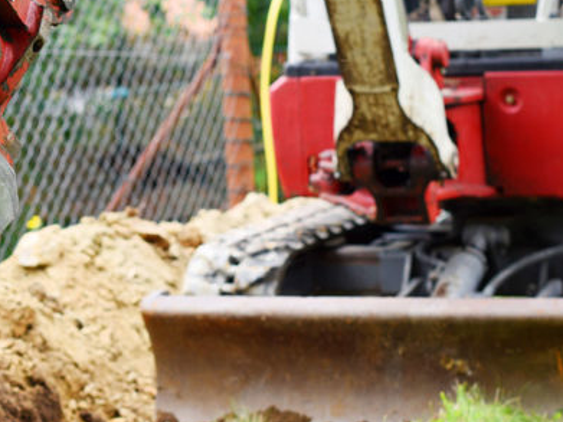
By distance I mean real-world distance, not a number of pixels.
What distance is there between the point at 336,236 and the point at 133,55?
8.04 ft

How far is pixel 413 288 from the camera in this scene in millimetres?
5560

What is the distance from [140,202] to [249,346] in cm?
323

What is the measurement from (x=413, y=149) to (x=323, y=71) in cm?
69

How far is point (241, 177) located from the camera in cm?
835

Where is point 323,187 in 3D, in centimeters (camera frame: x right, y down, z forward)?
(14, -8, 515)

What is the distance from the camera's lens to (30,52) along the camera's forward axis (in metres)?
2.85

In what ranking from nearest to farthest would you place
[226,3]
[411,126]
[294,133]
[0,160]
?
[0,160] < [411,126] < [294,133] < [226,3]

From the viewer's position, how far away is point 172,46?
8.16 metres

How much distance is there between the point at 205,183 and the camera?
8448mm

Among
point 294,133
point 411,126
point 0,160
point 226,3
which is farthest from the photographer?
point 226,3

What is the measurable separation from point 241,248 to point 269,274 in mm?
183

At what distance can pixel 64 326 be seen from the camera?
542 cm

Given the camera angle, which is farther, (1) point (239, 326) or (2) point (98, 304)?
(2) point (98, 304)

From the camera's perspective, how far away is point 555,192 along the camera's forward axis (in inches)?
208

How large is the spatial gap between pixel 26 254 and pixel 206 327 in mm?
1346

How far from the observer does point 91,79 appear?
752 centimetres

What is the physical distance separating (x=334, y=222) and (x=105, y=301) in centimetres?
97

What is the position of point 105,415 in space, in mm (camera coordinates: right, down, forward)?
(-602, 705, 4970)

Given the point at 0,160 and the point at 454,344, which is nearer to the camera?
the point at 0,160

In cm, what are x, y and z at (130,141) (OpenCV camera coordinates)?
(-82, -37, 784)

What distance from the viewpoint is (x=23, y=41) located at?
2.81 meters

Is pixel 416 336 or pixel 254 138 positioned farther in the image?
pixel 254 138
